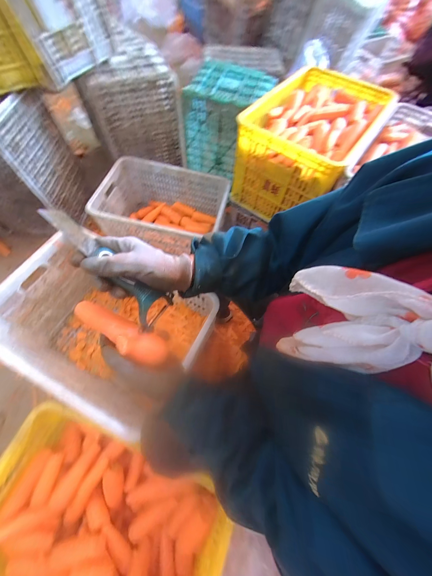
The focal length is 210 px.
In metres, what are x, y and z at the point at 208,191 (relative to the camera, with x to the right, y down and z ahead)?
(-0.036, -0.480, 1.043)

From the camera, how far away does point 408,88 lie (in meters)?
1.492

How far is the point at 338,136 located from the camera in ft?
2.243

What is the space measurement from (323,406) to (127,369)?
235 mm

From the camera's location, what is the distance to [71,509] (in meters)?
0.544

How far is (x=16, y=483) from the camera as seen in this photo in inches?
20.13

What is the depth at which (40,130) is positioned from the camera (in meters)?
0.879

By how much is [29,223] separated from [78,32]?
81.5cm

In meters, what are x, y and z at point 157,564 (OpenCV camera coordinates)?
(-0.151, 0.709, 0.538)

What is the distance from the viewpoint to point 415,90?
151.5 cm

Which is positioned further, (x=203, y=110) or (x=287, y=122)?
(x=203, y=110)

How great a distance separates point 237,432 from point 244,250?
9.99 inches

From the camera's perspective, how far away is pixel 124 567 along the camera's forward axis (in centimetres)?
50.8

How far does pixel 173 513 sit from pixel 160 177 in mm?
1246

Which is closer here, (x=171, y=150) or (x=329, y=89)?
(x=329, y=89)

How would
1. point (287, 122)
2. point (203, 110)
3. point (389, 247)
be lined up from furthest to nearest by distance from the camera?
point (203, 110) → point (287, 122) → point (389, 247)

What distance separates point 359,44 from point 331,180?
5.138ft

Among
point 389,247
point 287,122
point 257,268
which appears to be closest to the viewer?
point 389,247

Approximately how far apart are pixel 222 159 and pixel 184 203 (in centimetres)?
29.5

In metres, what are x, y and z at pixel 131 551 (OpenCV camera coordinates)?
(-0.214, 0.666, 0.529)

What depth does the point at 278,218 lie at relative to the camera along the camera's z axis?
1.072ft

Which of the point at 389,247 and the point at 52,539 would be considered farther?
the point at 52,539

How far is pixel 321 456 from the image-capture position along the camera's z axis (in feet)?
0.621
